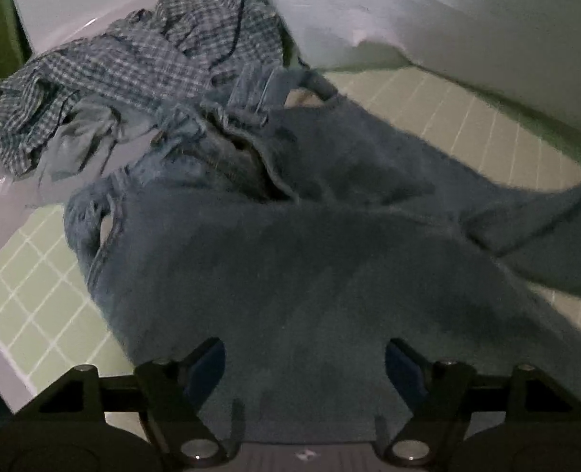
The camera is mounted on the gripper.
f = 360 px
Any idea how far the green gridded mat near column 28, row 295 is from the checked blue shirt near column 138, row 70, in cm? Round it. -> About 26 cm, straight-line.
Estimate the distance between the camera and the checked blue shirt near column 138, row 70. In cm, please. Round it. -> About 33 cm.
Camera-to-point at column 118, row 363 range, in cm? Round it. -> It's roughly 22 cm from the lens.
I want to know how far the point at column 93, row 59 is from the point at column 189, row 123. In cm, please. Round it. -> Somewhere around 18 cm.
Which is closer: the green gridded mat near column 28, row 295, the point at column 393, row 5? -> It looks like the green gridded mat near column 28, row 295 is nearer.
